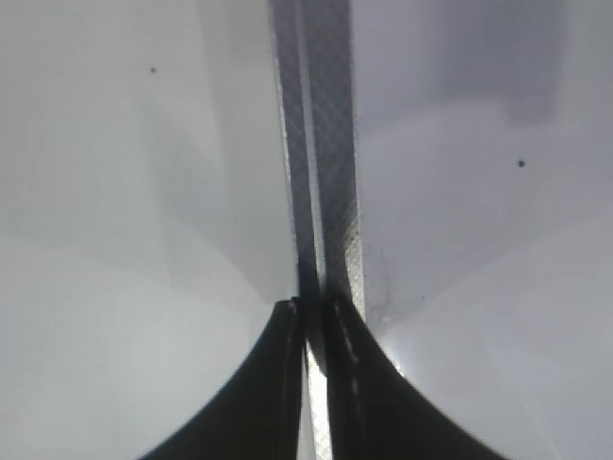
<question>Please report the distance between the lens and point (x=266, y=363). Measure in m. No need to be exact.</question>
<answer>0.09 m from the camera.</answer>
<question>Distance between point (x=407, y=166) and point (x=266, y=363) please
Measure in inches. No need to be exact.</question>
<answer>Approximately 3 in.</answer>
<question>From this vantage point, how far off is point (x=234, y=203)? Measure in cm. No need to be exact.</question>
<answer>Roughly 14 cm.</answer>
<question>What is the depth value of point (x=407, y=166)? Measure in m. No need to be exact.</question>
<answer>It's roughly 0.13 m from the lens.</answer>
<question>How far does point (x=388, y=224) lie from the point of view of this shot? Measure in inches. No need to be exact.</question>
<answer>I'd estimate 5 in.</answer>
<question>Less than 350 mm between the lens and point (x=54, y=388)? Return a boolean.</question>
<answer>True</answer>
